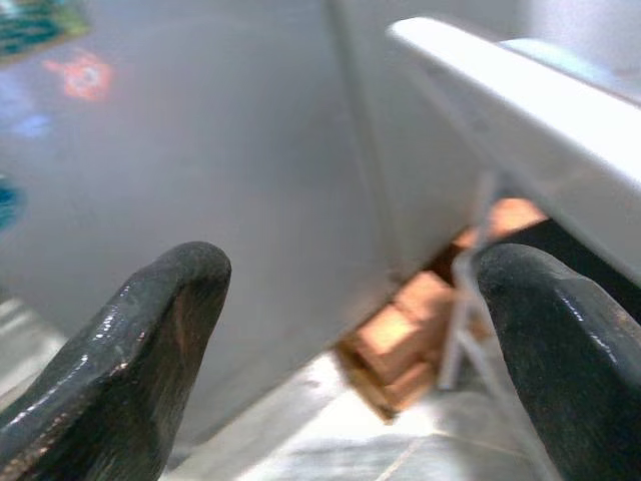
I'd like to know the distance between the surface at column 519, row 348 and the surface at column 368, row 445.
0.813 m

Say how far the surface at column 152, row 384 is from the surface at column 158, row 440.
0.012 m

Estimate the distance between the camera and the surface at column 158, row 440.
0.068 m

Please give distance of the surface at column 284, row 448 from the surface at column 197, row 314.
0.856 m

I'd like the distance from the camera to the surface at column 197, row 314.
0.082 m

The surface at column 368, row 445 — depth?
0.792 m

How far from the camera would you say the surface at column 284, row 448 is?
0.826 m

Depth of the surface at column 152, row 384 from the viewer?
0.065 m

